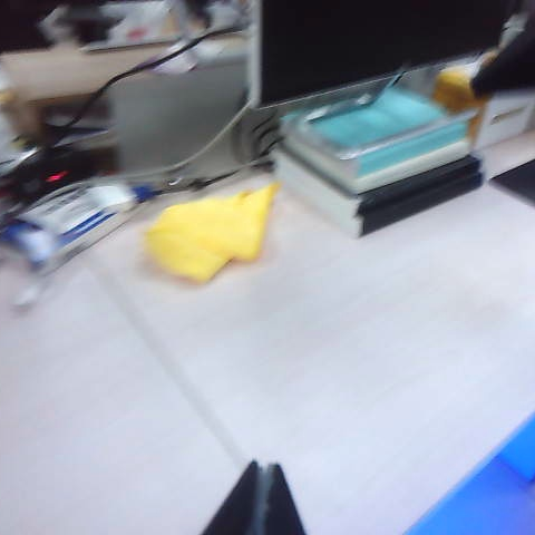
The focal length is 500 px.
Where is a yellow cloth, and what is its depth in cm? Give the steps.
Pixel: (196, 236)
Edges: (151, 251), (264, 227)
Span in pixels = sqrt((264 - 151)**2 + (251 - 227)**2) = 116 px
Actual span ~ 15.4 cm
Distance = focal length * actual span / span in pixels = 500 * 15.4 / 116 = 66.4 cm
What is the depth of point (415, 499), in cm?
42.6
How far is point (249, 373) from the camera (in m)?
0.52
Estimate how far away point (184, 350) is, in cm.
53.4
